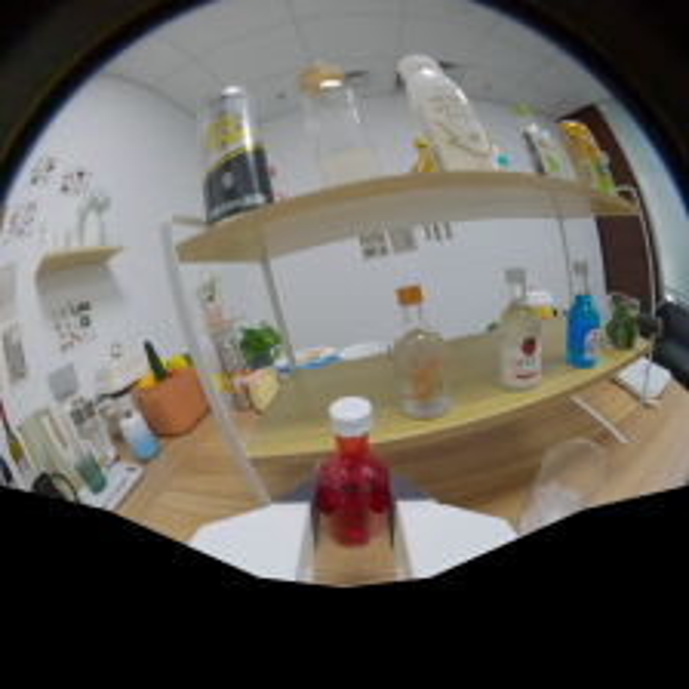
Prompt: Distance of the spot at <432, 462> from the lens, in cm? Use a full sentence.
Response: From the lens, the spot at <432, 462> is about 34.5 cm away.

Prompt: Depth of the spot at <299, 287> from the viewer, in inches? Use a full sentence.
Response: Measured from the camera, the spot at <299, 287> is 77.4 in away.

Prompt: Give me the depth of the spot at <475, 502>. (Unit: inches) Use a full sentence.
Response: The spot at <475, 502> has a depth from the camera of 9.8 in.

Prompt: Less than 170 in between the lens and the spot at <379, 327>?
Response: yes

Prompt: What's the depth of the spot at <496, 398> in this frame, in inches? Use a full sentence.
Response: The camera is separated from the spot at <496, 398> by 7.5 in.

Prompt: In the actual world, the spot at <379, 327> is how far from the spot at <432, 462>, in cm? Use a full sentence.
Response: The 3D distance between the spot at <379, 327> and the spot at <432, 462> comes to 170.1 cm.

